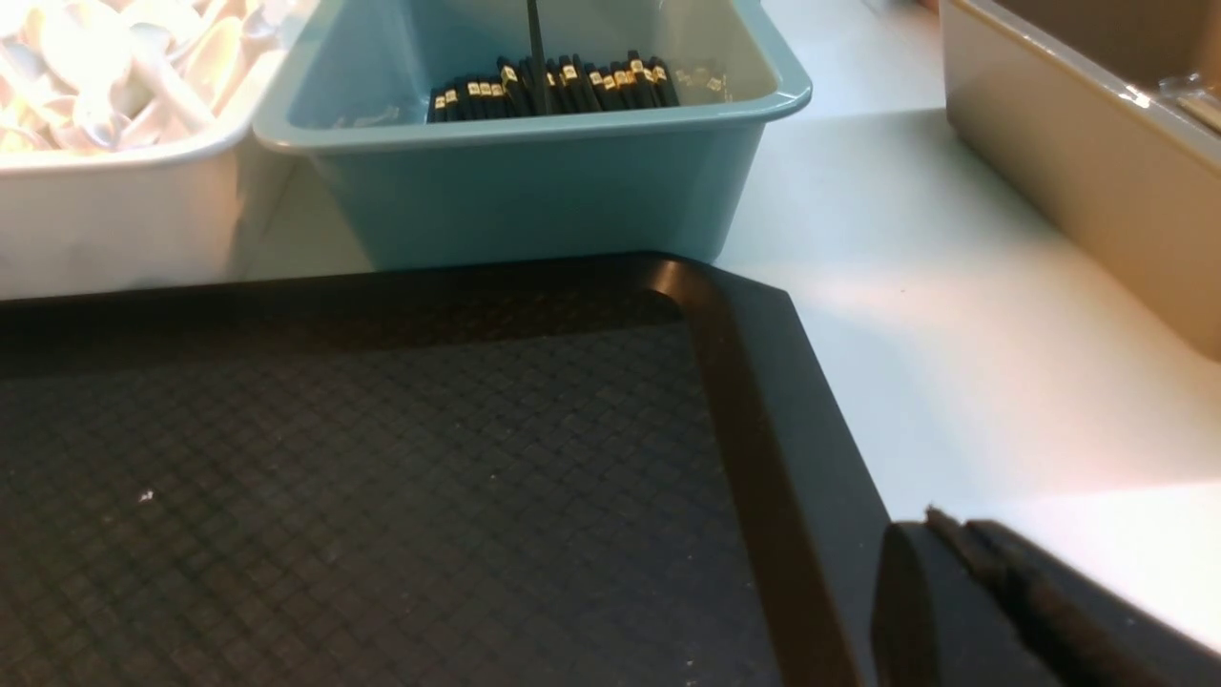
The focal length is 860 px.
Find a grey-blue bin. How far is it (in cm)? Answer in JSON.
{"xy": [535, 180], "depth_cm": 35.9}
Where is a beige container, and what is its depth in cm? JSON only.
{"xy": [1088, 143], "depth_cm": 38.6}
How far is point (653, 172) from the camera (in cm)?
36.2
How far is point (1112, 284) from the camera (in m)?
0.407
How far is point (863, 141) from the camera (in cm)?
52.9
